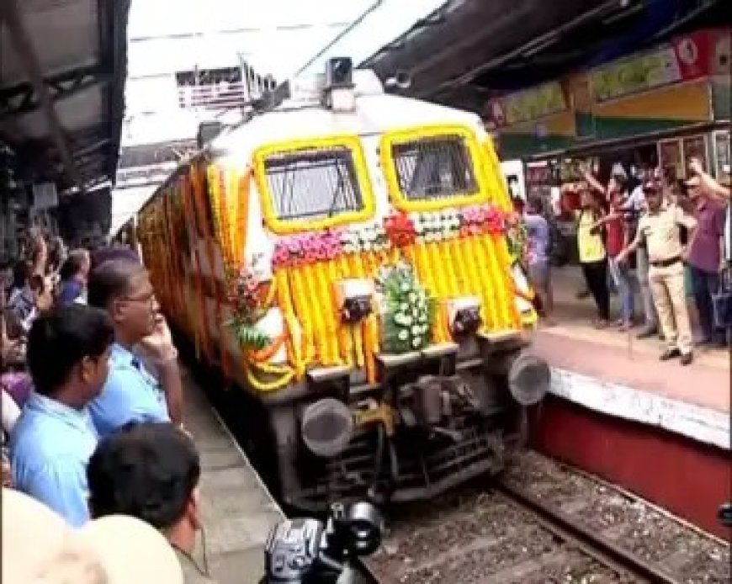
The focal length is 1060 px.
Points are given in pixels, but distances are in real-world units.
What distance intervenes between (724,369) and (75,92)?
7.82m

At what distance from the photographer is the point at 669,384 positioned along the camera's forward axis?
4.99 feet

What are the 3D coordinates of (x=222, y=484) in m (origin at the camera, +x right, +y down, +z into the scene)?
(-0.62, 0.83, 4.59)

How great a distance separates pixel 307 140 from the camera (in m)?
4.51

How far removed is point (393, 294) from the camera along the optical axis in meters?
4.40

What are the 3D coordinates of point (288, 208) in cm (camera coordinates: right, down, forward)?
(-33, -35, 444)

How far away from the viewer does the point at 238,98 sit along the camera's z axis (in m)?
6.39

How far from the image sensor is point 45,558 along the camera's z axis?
3.12ft

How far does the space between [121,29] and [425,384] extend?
288 centimetres

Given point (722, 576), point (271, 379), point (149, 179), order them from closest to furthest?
point (722, 576), point (271, 379), point (149, 179)

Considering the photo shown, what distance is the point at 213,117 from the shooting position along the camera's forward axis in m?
5.95

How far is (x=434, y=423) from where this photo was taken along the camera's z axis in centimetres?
443

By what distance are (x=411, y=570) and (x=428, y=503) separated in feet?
3.09

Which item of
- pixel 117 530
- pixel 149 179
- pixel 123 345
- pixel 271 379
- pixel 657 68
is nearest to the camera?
pixel 657 68

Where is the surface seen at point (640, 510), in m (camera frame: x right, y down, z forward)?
(0.82, 0.66, 3.18)

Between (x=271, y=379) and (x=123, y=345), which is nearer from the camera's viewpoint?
(x=123, y=345)

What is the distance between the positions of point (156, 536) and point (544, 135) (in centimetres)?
66

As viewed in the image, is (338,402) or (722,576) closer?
(722,576)

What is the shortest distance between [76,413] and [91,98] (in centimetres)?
807

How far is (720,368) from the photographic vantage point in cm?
85

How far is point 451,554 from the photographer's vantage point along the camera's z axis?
4.16 metres

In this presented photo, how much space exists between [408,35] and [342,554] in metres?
2.00

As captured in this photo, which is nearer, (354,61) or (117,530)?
(117,530)
